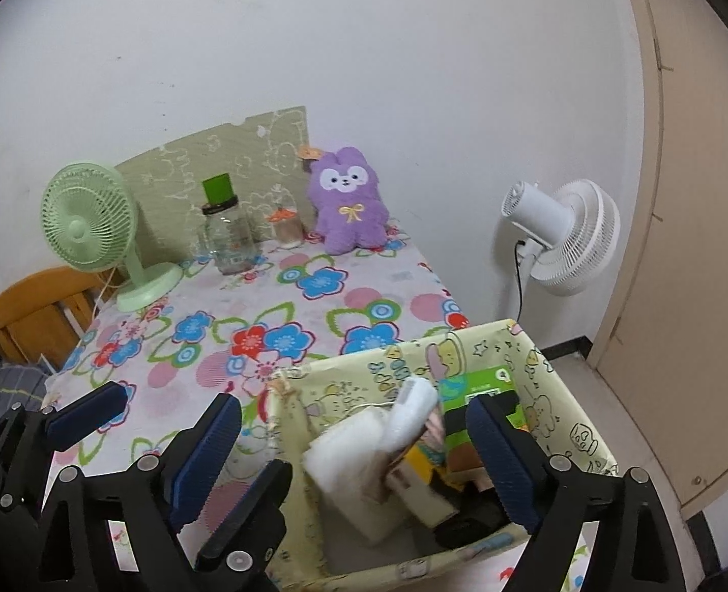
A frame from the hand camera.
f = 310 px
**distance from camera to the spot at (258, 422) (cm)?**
29.3 centimeters

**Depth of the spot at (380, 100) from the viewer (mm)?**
574 millimeters

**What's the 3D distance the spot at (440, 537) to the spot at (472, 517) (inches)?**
1.1 inches

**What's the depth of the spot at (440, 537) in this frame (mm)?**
151 millimeters

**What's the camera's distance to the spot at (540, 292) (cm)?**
96.2 centimeters

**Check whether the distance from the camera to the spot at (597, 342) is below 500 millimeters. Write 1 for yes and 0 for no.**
0

